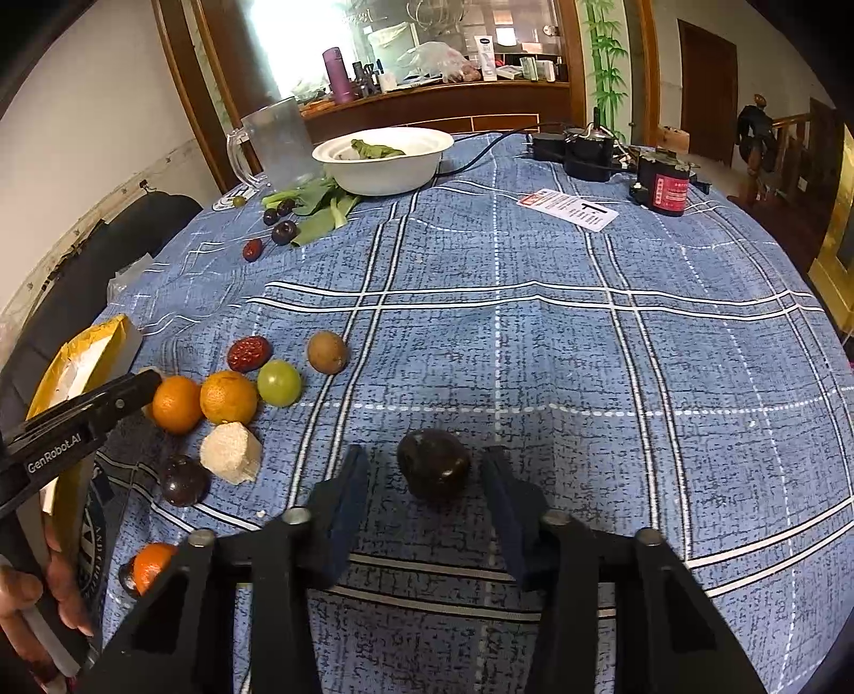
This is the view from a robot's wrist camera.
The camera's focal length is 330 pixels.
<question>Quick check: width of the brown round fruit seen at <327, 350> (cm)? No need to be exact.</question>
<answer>2 cm.</answer>
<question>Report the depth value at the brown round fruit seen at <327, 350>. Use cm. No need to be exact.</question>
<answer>16 cm.</answer>
